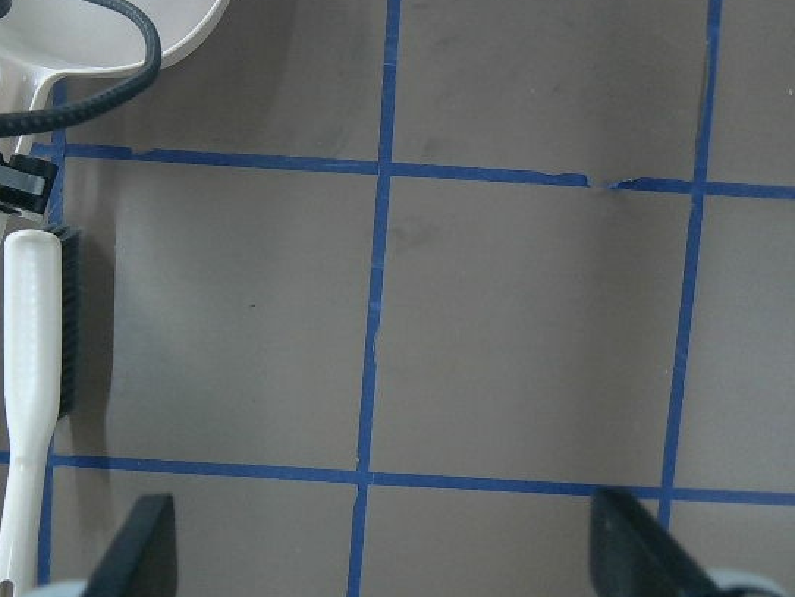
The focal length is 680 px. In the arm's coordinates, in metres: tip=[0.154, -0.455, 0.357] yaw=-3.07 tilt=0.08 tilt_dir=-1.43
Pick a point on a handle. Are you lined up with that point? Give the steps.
Handle: at (34, 251)
Spot straight below the gripper: (349, 329)
Error right in the picture ≈ -0.213 m
Error up in the picture ≈ 0.062 m
Picture right, in the arm's axes = (cos(yaw), sin(yaw)) = (cos(-3.07), sin(-3.07)) = (-0.997, -0.072)
Picture up, in the arm's axes = (-sin(yaw), cos(yaw)) = (0.072, -0.997)
Move = error right × picture right + error up × picture up = -0.213 × (-0.997, -0.072) + 0.062 × (0.072, -0.997) = (0.217, -0.046) m
Goal = tip + move = (0.154, -0.455) + (0.217, -0.046) = (0.371, -0.501) m
Distance to move = √(0.217² + (-0.046)²) = 0.222 m
Lined up (within 0.02 m)? 0.222 ≥ 0.02, so no
